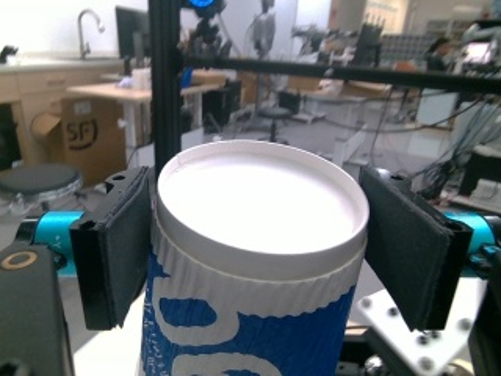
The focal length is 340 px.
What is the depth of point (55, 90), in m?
2.544
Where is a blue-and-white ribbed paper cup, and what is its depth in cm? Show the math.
Location: (259, 237)
Endpoints: (153, 253), (357, 274)
Size in the image = √((357 − 153)² + (274 − 253)²) = 205 px
Real size ≈ 5.1 cm
Distance from the camera = focal length × real size ÷ size in the image = 340 × 5.1 ÷ 205 = 8.5 cm
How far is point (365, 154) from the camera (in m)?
3.344
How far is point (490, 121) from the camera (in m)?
2.403
